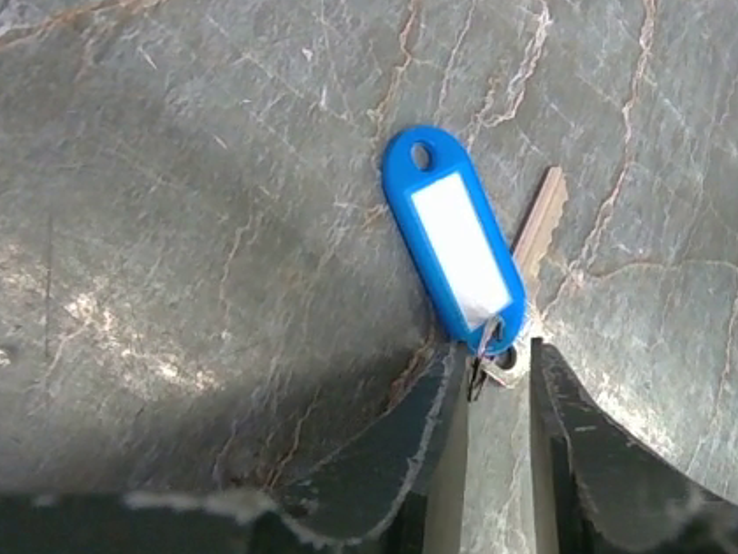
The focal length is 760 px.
distance from camera to point (104, 363) (centimeters)? Format: JSON

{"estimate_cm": 12}

Who's closer to the camera, point (37, 410) or point (564, 328)? Format: JSON

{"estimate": "point (37, 410)"}

At what distance from the camera does point (287, 62) appear (centimeters)? Format: JSON

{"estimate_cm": 14}

point (4, 115) further from lens than point (526, 83)
Format: JSON

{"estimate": false}

Would you say point (517, 238) lies more than 8.6 cm from where the camera is? Format: JSON

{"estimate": true}

How far off is point (526, 83) from point (37, 410) (centimeters)? Format: JSON

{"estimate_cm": 12}

